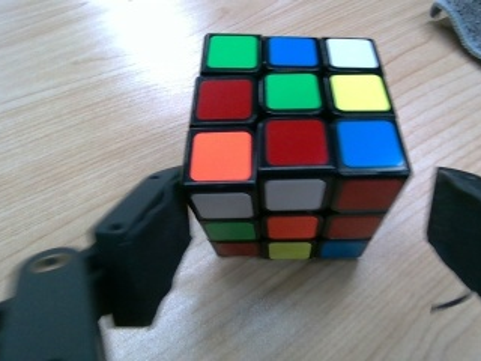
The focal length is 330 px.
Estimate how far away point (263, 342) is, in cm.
11.0
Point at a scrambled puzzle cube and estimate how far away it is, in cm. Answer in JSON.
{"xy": [296, 170], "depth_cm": 8.0}
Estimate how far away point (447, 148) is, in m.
0.154
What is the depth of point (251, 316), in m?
0.115
